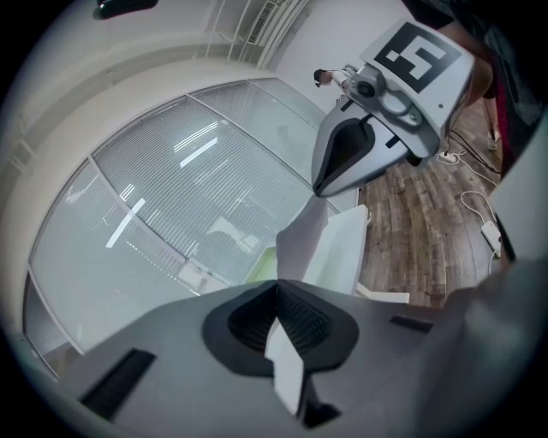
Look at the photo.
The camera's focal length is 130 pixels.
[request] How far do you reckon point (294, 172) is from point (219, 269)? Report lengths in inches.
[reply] 33.8
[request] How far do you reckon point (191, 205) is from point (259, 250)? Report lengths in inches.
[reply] 17.4
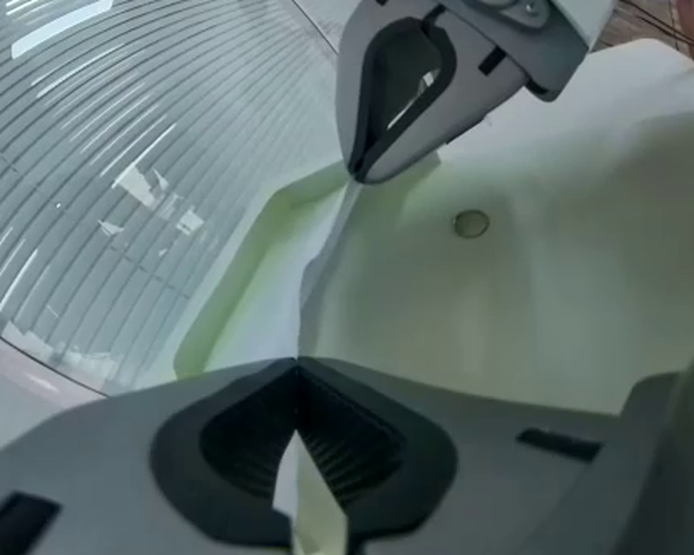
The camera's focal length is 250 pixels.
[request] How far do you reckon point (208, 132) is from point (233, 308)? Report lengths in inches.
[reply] 10.3
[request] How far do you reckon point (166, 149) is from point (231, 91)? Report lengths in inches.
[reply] 6.9
